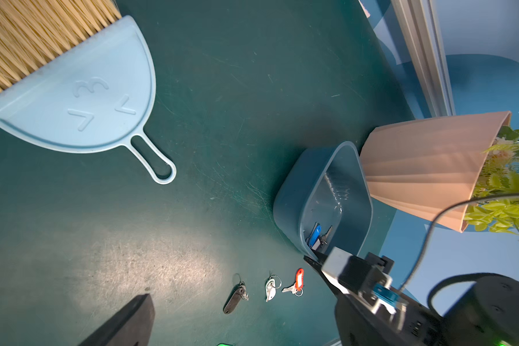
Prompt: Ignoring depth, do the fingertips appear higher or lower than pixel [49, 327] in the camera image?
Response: The fingertips are higher in the camera image.

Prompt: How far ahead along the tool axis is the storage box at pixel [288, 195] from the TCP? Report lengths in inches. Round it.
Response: Close to 7 inches.

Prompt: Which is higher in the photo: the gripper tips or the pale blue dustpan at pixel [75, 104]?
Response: In the photo, the pale blue dustpan at pixel [75, 104] appears higher than the gripper tips.

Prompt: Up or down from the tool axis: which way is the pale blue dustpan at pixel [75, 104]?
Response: The gripper should go up.

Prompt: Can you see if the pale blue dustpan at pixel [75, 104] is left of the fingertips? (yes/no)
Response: yes

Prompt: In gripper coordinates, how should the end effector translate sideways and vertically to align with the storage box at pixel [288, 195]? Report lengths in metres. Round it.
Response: It's 0.06 metres to the right and 0.05 metres down.

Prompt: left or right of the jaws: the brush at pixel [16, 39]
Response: I'm going with left.

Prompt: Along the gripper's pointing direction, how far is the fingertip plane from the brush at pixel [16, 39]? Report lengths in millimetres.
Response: It's 93 millimetres.

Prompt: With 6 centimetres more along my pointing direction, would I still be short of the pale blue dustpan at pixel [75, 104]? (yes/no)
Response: yes

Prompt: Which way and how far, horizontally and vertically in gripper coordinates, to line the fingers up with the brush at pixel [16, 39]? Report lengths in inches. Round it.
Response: To line the gripper up with the brush at pixel [16, 39] in its own frame, it should move 6 inches to the left and 4 inches up.

